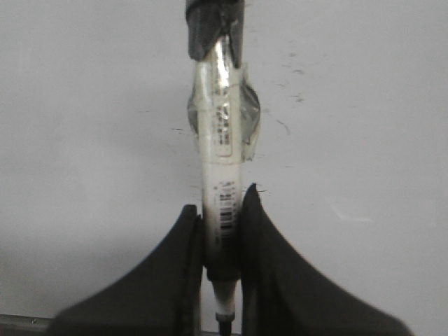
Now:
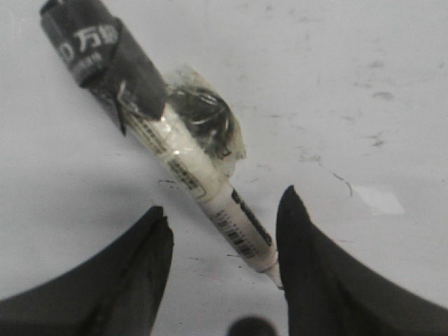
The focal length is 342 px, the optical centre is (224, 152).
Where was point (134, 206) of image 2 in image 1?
[155, 147]
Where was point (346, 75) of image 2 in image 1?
[280, 59]
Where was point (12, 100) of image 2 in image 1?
[86, 75]
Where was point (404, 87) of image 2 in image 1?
[310, 65]
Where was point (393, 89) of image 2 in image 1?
[305, 67]
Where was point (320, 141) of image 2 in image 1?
[269, 99]
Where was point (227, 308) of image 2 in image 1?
hidden
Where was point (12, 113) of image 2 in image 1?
[84, 83]
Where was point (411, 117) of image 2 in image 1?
[316, 83]
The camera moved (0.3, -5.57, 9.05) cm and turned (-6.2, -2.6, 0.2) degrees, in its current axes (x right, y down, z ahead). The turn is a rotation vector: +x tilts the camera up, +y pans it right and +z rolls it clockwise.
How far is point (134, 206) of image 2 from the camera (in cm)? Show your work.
Same point in image 1: (155, 147)
Lens distortion: small
Corrected for the turn = (155, 147) rotated by (6.2, 2.6, -0.2) degrees = (170, 110)
Disparity in y = 110 − 206 = -96 px
Pixels from centre = 110 − 152 = -42 px
Depth = (focal length × move down − pixels from centre × move ahead) ÷ disparity = (342 × (-5.57) − (-42) × 9.05) ÷ (-96) = (-1904.94 − (-380.1)) ÷ (-96) = -1524.84 ÷ (-96) = 15.9 cm
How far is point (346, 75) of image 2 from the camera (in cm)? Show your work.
Same point in image 1: (280, 59)
Lens distortion: small
Corrected for the turn = (280, 59) rotated by (6.2, 2.6, -0.2) degrees = (298, 17)
Disparity in y = 17 − 75 = -58 px
Pixels from centre = 17 − 152 = -135 px
Depth = (focal length × move down − pixels from centre × move ahead) ÷ disparity = (342 × (-5.57) − (-135) × 9.05) ÷ (-58) = (-1904.94 − (-1221.75)) ÷ (-58) = -683.19 ÷ (-58) = 11.8 cm
